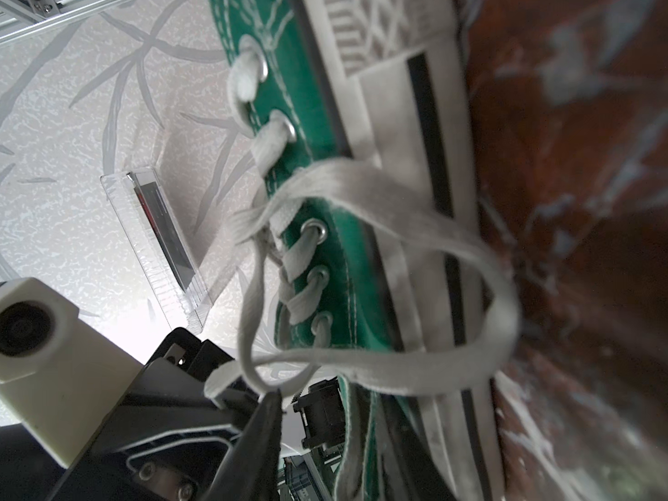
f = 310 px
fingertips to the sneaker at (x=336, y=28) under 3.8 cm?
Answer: Nope
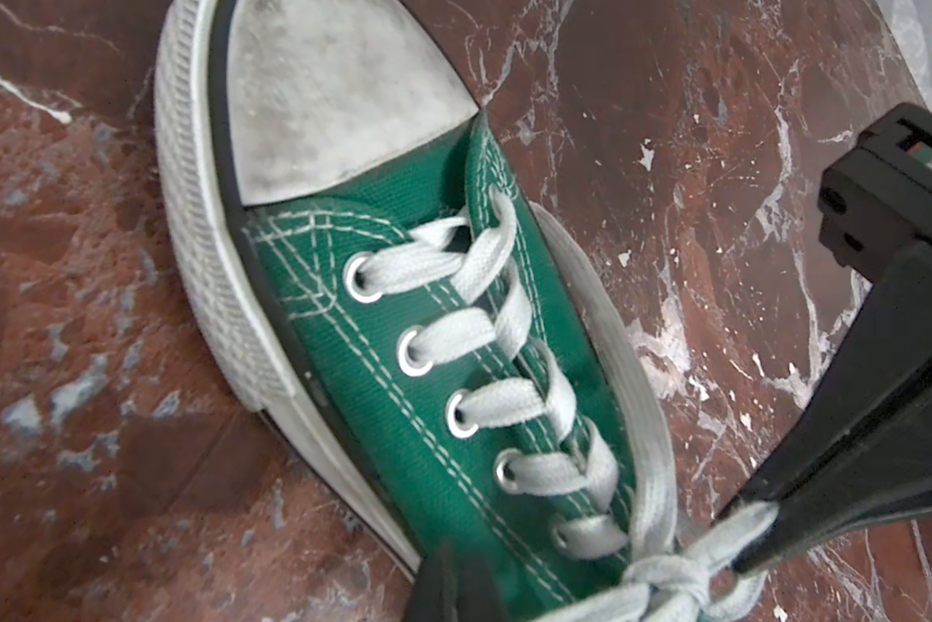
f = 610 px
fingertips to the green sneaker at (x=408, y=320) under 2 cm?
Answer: Nope
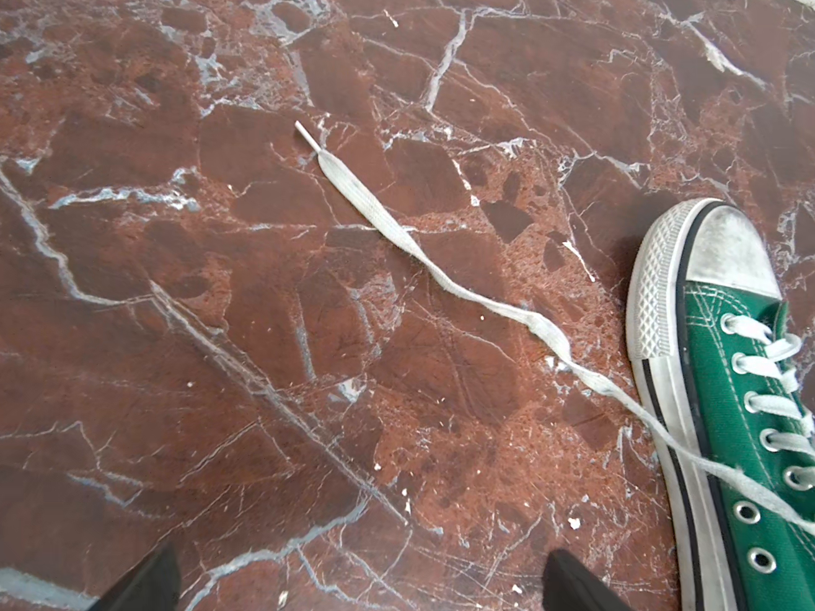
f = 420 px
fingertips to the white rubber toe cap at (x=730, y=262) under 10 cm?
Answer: Nope
